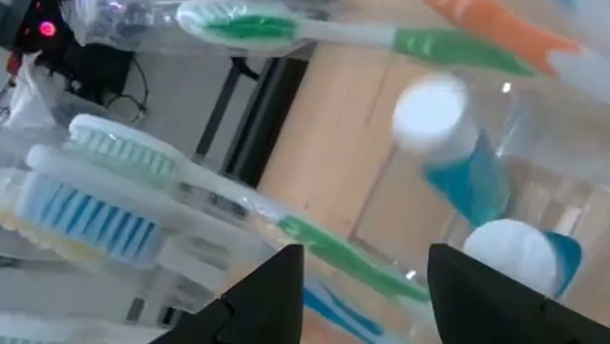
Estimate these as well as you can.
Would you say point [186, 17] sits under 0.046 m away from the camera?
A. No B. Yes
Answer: A
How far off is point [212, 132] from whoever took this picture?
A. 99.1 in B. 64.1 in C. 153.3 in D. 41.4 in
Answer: B
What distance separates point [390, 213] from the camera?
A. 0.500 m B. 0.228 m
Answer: B
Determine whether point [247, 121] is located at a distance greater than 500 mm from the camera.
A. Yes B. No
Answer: B
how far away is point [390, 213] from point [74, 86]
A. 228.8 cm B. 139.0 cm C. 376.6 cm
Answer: A
